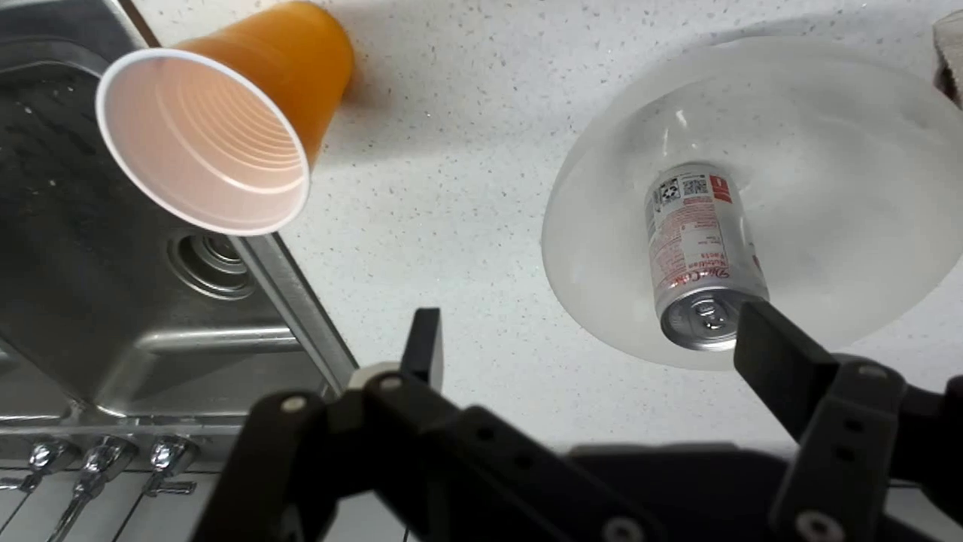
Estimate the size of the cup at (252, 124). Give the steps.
True size ≈ 10.8 cm
Edge pixels: (121, 168), (341, 96)
Apparent size = √((341 - 121)² + (168 - 96)²) = 231 px
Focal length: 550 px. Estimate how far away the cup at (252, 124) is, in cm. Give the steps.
Depth = focal length × true size / apparent size = 550 × 10.8 / 231 = 25.7 cm
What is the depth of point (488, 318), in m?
0.475
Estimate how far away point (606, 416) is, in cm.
54.9
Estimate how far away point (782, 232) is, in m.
0.366
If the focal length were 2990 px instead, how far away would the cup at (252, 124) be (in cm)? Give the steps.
Depth = focal length × true size / apparent size = 2990 × 10.8 / 231 = 139.8 cm
